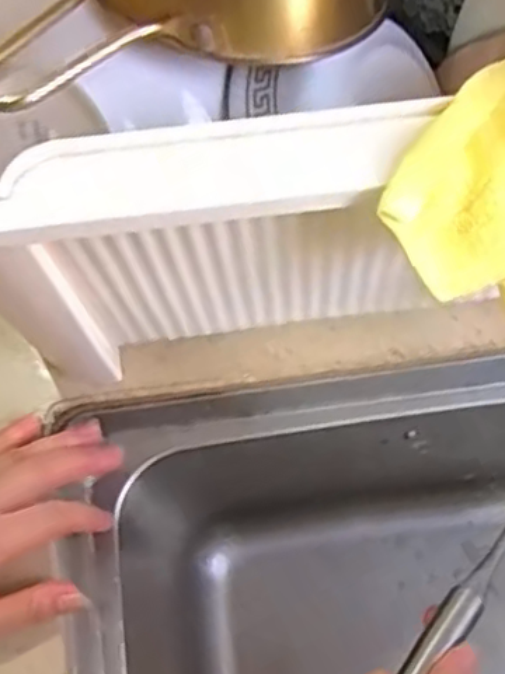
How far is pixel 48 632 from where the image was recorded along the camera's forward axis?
1.322 ft

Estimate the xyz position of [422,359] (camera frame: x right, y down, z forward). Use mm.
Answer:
(97, 14, 449)

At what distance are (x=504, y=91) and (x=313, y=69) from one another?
79 mm

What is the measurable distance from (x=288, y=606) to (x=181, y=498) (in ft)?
0.425

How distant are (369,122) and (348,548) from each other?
40.5cm

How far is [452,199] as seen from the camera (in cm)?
28.4

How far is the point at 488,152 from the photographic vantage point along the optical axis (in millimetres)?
278

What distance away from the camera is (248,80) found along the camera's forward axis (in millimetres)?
345

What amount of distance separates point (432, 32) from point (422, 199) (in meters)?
0.157

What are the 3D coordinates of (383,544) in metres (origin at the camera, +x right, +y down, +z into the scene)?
(0.107, 0.169, 0.617)

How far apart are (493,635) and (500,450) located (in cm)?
16.9

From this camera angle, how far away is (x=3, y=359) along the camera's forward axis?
478 mm

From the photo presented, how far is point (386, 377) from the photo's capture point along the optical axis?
0.465m

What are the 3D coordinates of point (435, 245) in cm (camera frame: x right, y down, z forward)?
(6.6, -3.1, 28.9)

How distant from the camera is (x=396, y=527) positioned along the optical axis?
24.21 inches

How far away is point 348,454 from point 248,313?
0.233m

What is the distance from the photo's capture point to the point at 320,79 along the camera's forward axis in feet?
1.115

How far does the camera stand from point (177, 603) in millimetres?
598
